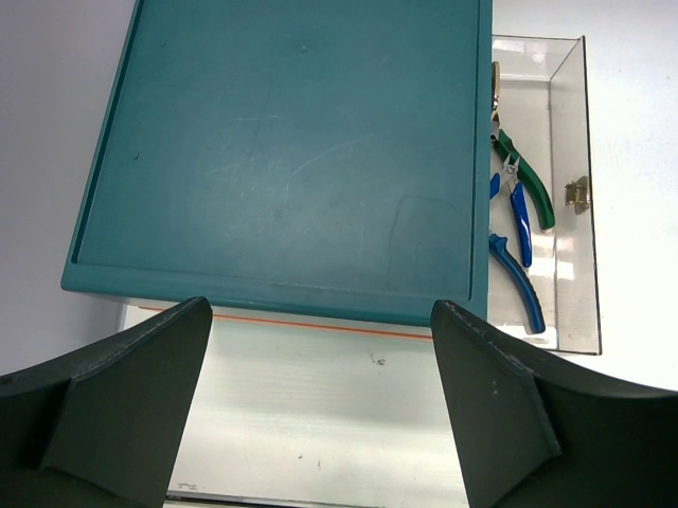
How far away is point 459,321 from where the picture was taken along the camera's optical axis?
0.398ft

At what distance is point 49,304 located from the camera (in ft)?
1.35

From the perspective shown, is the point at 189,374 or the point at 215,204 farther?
the point at 215,204

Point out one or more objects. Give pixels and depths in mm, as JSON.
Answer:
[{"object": "teal chest", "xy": [286, 148], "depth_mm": 230}]

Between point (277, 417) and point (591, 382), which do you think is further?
point (277, 417)

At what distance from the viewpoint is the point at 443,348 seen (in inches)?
5.41

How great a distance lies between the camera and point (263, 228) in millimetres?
220

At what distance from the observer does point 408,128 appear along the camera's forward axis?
228mm

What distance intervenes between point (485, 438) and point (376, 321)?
11.1cm

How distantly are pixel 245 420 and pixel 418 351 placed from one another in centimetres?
19.1

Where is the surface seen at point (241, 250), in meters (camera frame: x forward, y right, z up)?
(0.218, -0.049, 0.006)

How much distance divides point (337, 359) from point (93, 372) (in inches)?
14.22

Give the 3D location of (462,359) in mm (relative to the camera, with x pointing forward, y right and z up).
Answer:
(117, 36, -28)

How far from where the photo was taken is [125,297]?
0.22 metres

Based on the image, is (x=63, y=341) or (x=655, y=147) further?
(x=655, y=147)

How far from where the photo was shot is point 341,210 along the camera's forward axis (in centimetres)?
22.0

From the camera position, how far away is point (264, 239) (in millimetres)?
219

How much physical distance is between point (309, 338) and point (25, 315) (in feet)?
0.90
